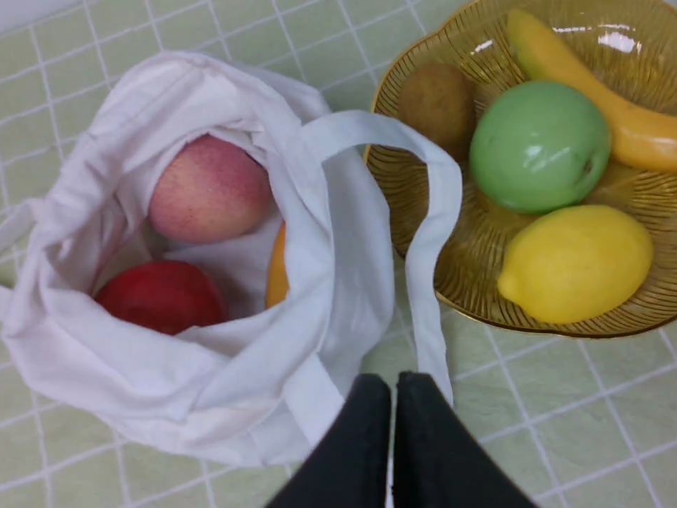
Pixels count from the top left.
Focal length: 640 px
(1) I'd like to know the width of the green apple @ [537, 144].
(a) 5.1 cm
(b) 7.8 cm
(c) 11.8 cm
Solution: b
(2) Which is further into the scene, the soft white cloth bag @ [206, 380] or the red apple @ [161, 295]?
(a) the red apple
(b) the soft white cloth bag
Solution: a
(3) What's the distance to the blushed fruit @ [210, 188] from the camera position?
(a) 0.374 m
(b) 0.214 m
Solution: a
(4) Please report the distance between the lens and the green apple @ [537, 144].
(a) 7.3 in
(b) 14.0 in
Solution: b
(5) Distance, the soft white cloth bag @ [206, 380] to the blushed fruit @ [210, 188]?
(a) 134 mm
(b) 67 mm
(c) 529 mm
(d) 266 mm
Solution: a
